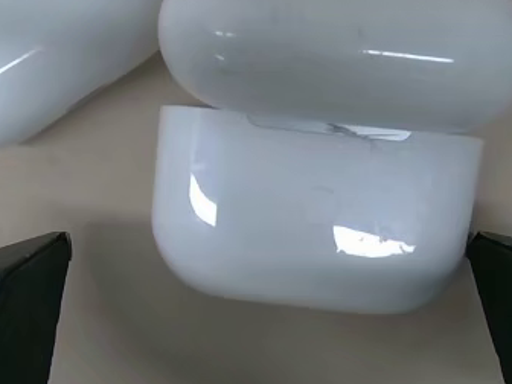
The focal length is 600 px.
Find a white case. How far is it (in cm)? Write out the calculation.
Position in the image: (319, 136)
Edge pixels: (162, 118), (480, 152)
Span in pixels = sqrt((480 - 162)^2 + (152 - 118)^2) = 320 px
True span ≈ 4.7 cm
Depth = focal length * true span / span in pixels = 600 * 4.7 / 320 = 8.8 cm
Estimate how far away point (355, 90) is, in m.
0.074
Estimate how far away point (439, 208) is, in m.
0.085
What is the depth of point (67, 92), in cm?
9.1
